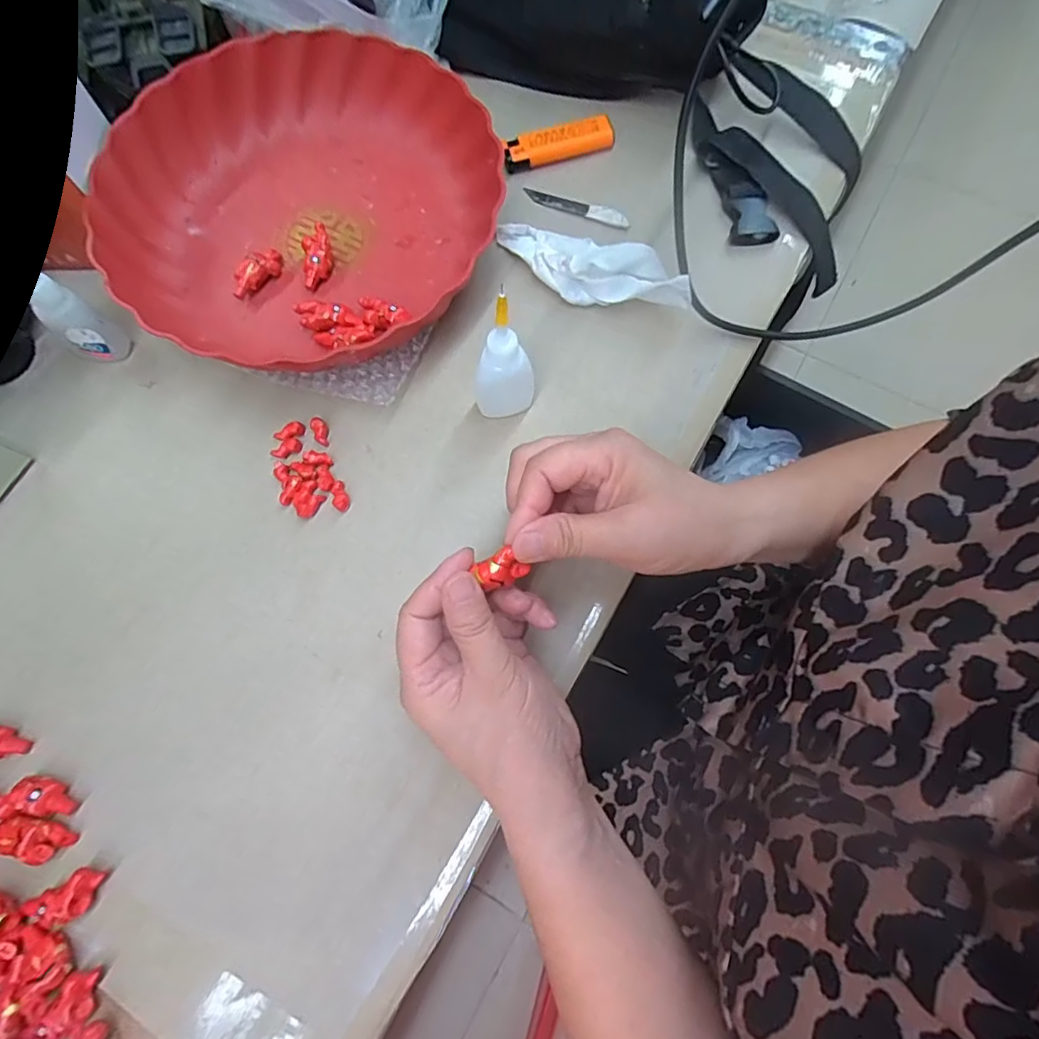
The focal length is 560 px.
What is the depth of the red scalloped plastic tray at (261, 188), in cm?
35.7
